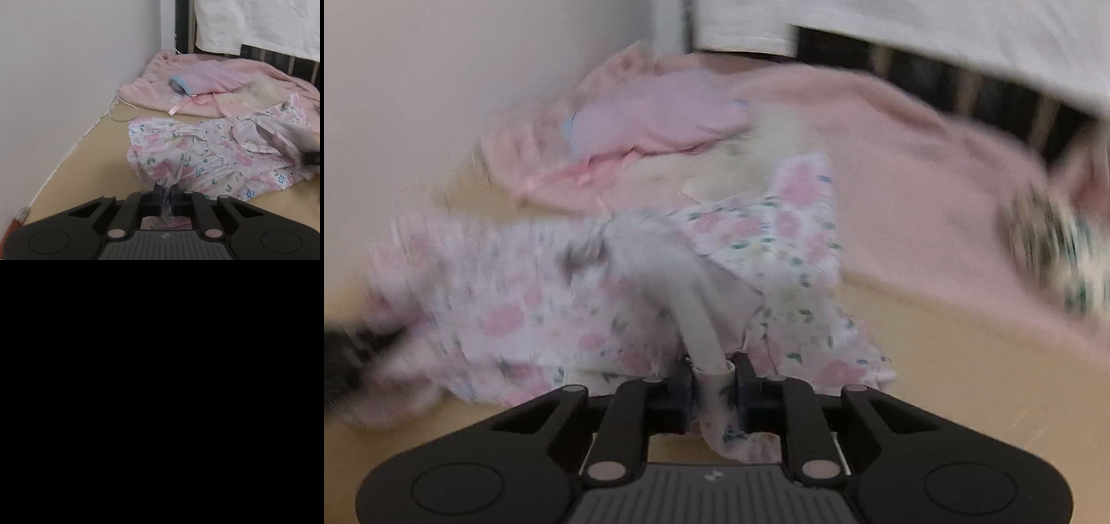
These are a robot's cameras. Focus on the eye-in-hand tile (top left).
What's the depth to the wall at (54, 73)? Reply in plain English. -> In this image, the depth of the wall at (54, 73) is roughly 17.6 centimeters.
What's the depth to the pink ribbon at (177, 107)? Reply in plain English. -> In this image, the depth of the pink ribbon at (177, 107) is roughly 29.6 centimeters.
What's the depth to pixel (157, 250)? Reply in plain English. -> In this image, the depth of pixel (157, 250) is roughly 4.6 centimeters.
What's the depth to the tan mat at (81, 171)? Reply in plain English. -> In this image, the depth of the tan mat at (81, 171) is roughly 19.3 centimeters.
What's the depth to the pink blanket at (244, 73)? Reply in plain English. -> In this image, the depth of the pink blanket at (244, 73) is roughly 34.6 centimeters.
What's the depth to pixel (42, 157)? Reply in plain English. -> In this image, the depth of pixel (42, 157) is roughly 17.1 centimeters.
